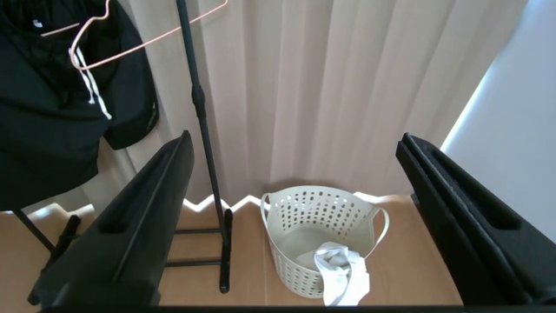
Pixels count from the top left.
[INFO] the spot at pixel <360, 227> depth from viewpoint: 118.4cm
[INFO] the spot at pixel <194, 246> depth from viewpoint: 132.9cm
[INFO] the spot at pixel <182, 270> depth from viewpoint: 123.5cm
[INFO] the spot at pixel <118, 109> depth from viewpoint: 79.6cm
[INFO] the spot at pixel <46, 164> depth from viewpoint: 66.9cm
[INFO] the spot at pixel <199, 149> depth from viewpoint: 122.8cm
